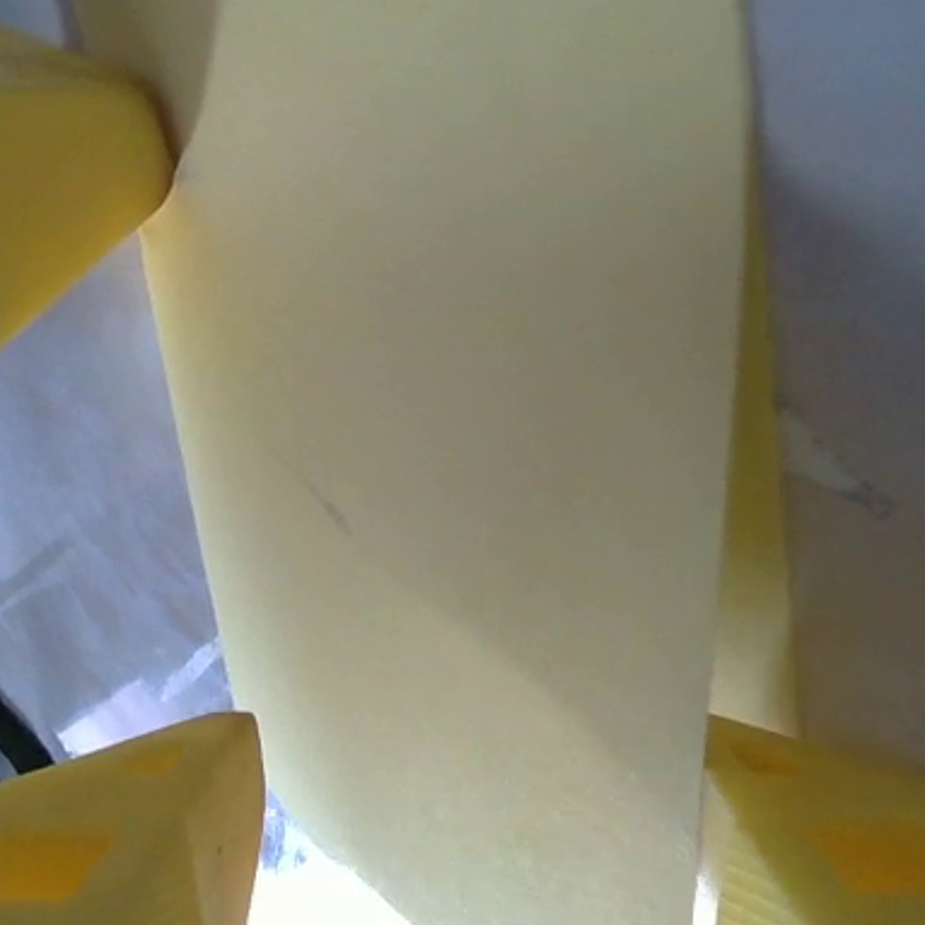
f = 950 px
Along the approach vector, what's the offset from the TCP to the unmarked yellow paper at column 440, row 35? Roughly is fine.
0.02 metres
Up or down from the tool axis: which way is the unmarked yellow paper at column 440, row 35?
up
